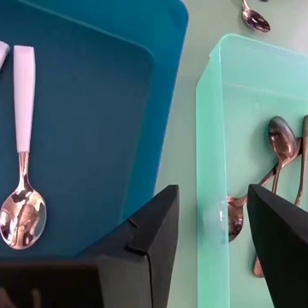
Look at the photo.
| sideways and up-down fingertip shift to the dark-teal tray near (x=84, y=102) (centimeters; count right and down as positive) | -10.6, -1.3 |
| L/R of the mint tray near (x=297, y=86) w.r.t. gripper | right |
| forward distance from the fingertips along the gripper's pointing direction to the dark-teal tray near (x=84, y=102) (centimeters) | 14.7 |
| distance from camera to the mint tray near (x=297, y=86) (centimeters) | 31.5 |
| the mint tray near (x=297, y=86) vert. offset from the tool axis, wrist cam (centimeters; count down as positive) | -1.7 |
